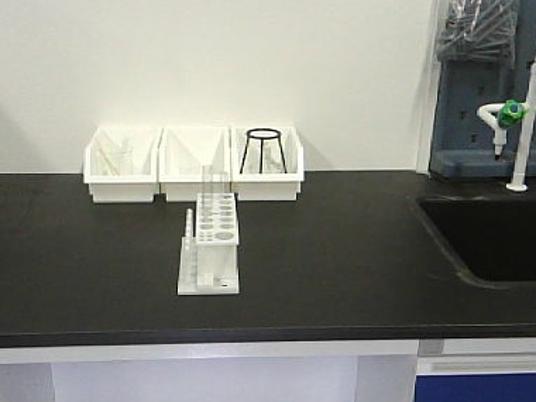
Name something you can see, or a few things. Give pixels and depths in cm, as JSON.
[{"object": "white gooseneck lab faucet", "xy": [519, 114], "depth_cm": 150.3}, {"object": "white test tube rack", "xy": [208, 261], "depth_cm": 114.9}, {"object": "black metal tripod stand", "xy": [277, 136], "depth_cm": 164.1}, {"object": "clear glass beaker", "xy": [122, 147], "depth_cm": 163.2}]
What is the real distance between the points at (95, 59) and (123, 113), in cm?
13.4
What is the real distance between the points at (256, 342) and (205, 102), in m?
0.768
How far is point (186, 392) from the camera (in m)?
1.524
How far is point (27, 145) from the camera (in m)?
1.654
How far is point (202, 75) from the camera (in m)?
1.607
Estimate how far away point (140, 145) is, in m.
1.644
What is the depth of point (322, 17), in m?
1.566
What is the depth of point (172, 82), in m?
1.601
